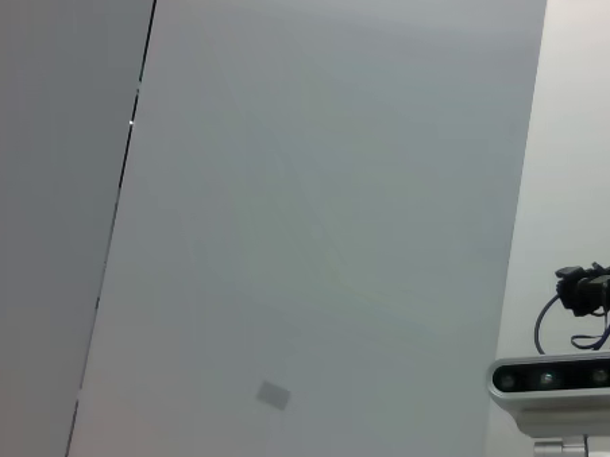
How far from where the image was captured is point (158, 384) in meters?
0.822

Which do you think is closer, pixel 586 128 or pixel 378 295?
pixel 378 295

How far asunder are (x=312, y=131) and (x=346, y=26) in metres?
0.116

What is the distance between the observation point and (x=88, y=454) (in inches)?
32.17

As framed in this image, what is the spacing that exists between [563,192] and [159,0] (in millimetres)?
1480

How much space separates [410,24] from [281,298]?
0.310 m

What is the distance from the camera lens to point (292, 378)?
2.659 ft

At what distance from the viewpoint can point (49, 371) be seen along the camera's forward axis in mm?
759

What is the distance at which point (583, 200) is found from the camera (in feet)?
6.956

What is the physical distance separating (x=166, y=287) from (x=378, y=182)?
0.241 m

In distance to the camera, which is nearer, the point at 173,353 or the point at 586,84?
the point at 173,353

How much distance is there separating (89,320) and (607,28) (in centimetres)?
180.9

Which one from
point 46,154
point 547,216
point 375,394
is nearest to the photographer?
point 46,154

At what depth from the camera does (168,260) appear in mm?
843

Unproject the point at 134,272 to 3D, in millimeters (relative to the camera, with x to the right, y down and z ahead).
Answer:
(-177, 46, 844)

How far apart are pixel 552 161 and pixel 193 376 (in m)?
1.549

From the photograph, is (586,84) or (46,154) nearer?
(46,154)

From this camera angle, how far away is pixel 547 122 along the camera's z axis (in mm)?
2164

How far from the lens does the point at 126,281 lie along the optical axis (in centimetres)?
84.4

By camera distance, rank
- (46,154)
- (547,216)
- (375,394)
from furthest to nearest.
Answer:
(547,216)
(375,394)
(46,154)

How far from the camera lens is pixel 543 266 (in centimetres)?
210.0

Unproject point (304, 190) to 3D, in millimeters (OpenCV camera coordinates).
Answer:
(-1, -39, 842)

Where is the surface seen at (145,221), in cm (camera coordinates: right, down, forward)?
(-16.7, -0.7, 85.2)
